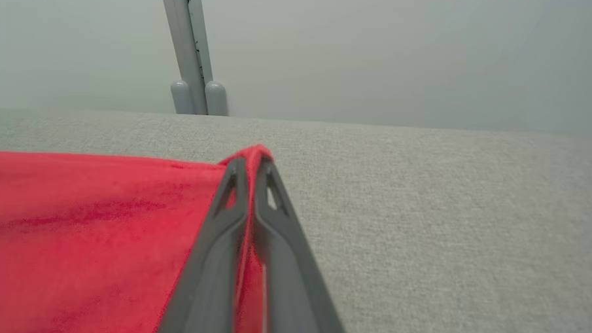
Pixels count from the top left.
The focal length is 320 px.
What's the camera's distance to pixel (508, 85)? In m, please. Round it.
0.55 meters
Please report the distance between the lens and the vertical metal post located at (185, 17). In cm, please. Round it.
51 centimeters
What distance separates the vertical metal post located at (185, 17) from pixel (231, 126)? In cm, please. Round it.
33 centimeters
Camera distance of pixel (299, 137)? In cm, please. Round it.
29 centimeters
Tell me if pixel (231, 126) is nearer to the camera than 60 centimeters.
yep
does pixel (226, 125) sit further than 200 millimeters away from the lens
yep
